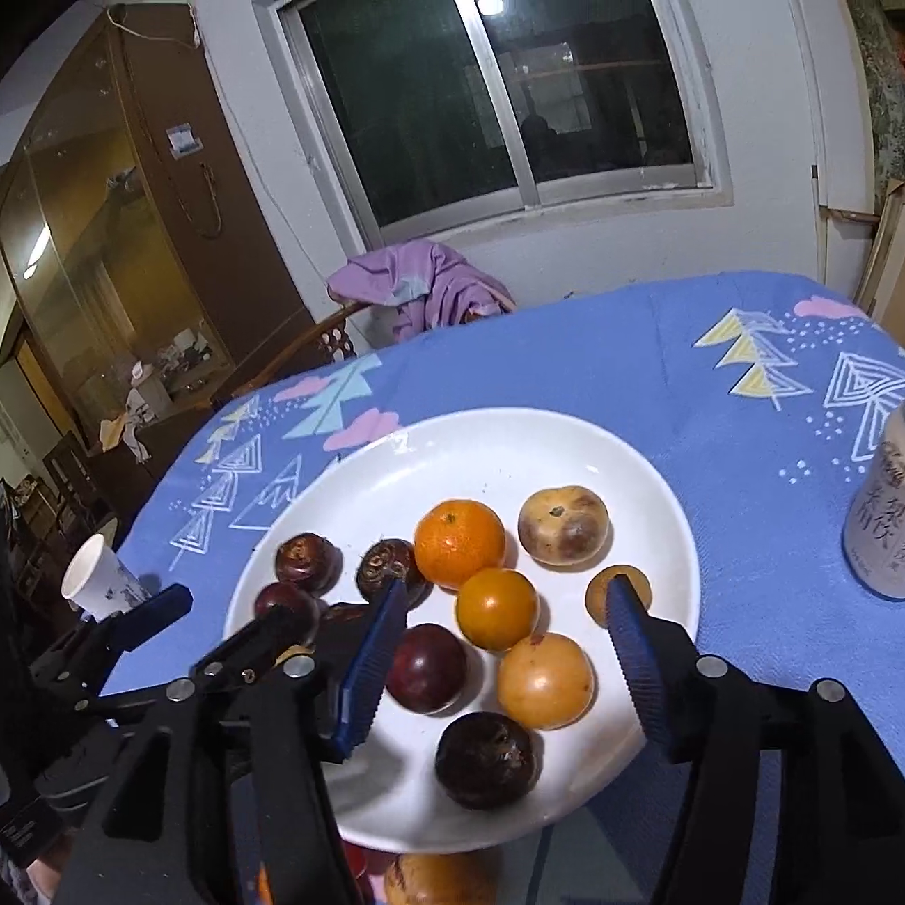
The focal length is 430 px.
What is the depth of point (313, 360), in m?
1.106
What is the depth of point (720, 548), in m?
0.203
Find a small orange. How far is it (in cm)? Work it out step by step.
Location: (461, 539)
Endpoints: (416, 564), (498, 518)
Size in pixels = √((498 - 416)² + (564 - 518)²) = 94 px
Physical size ≈ 4.7 cm
Distance from the camera = focal length × physical size / size in pixels = 430 × 4.7 / 94 = 21.5 cm
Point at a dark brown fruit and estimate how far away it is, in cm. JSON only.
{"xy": [484, 755], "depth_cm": 13.3}
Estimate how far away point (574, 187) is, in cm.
105.4
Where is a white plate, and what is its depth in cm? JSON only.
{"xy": [496, 457], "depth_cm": 27.7}
